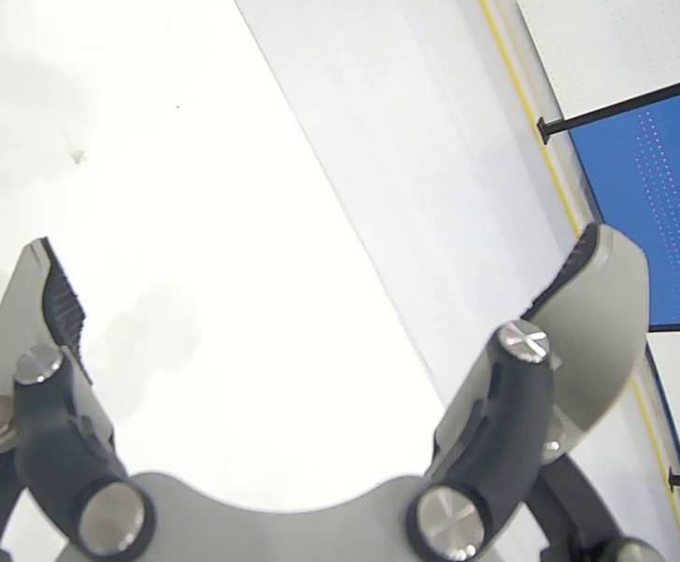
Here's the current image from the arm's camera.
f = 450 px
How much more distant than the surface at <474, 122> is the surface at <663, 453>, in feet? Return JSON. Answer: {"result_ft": 4.9}
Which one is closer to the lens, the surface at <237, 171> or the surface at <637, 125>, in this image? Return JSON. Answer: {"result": "surface at <237, 171>"}
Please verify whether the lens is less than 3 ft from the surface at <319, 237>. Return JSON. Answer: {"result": true}
